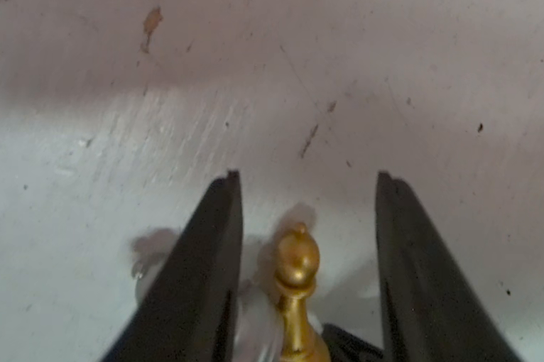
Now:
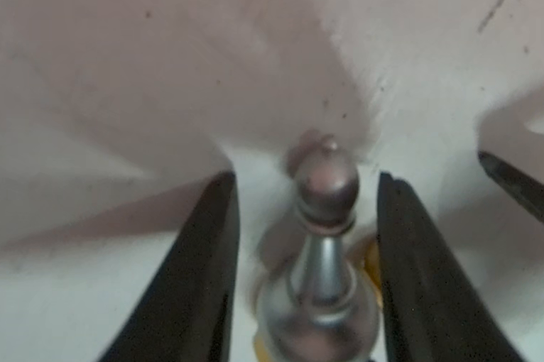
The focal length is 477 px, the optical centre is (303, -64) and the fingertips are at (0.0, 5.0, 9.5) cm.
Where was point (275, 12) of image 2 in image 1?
[124, 170]
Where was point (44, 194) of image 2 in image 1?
out of view
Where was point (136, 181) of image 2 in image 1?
[33, 306]
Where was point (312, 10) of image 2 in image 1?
[153, 165]
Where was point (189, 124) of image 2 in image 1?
[70, 258]
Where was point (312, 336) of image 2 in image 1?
out of view
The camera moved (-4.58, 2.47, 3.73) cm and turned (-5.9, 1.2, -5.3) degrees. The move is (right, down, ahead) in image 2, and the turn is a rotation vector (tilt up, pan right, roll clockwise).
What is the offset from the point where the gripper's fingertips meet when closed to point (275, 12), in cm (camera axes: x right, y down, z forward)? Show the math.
In image 1: (124, 170)
Lens distortion: small
Without the rotation = (124, 170) rotated by (5.9, -1.2, 5.3) degrees = (102, 96)
Disparity in x = 102 − 275 = -173 px
Pixels from centre = 102 − 303 = -201 px
Depth = (focal length × move right − pixels from centre × move ahead) ÷ disparity = (477 × (-4.58) − (-201) × 3.73) ÷ (-173) = (-2184.66 − (-749.73)) ÷ (-173) = -1434.93 ÷ (-173) = 8.3 cm
Right of the camera = (x − centre x) × depth ÷ focal length = (275 − 303) × 8.3 ÷ 477 = -0.5 cm
Down from the camera = (y − centre y) × depth ÷ focal length = (12 − (-64)) × 8.3 ÷ 477 = 1.3 cm
Offset = (right, down, depth) − fingertips = (-0.5, 1.3, 8.3) − (0.0, 5.0, 9.5) = (-0.5, -3.7, -1.2) cm
Between the fingers? no
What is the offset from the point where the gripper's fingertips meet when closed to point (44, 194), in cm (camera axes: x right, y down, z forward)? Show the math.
In image 1: out of view, so can't triangulate
Depth by eye ≈ 8.1 cm
Right of the camera ≈ -4.4 cm
Down from the camera ≈ 4.1 cm
Offset = (right, down, depth) − fingertips = (-4.4, 4.1, 8.1) − (0.0, 5.0, 9.5) = (-4.4, -0.9, -1.4) cm
Between the fingers? maybe
